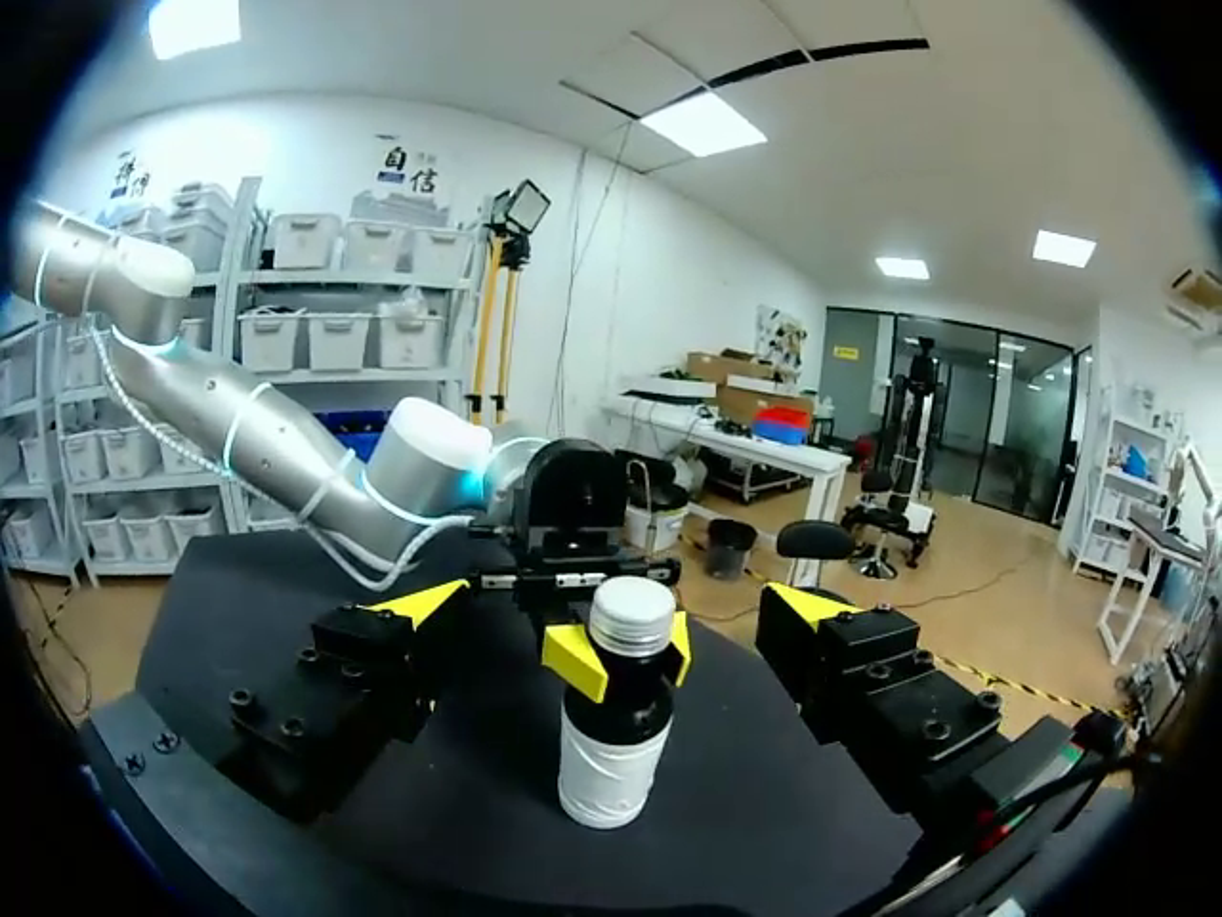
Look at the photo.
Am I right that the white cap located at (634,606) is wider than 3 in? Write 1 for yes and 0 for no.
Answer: 0
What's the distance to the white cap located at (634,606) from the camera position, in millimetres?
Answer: 177 mm
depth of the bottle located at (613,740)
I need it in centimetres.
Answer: 17.0 cm
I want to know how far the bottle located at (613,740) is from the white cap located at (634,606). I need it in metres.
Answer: 0.078 m
